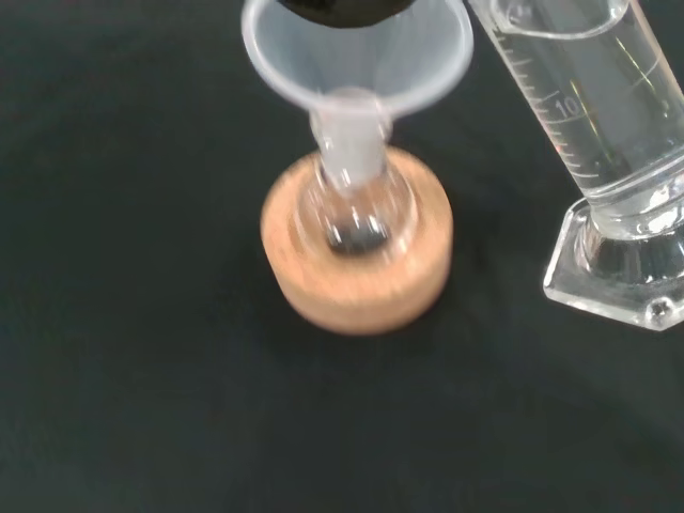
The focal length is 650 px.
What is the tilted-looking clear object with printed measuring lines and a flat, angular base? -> It is a clear graduated cylinder.
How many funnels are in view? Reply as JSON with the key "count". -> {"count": 1}
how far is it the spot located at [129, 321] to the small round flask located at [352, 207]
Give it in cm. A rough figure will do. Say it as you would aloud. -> twelve centimetres
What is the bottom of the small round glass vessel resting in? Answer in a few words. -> A round cork-like stand
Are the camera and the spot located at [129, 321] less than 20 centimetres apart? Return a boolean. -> false
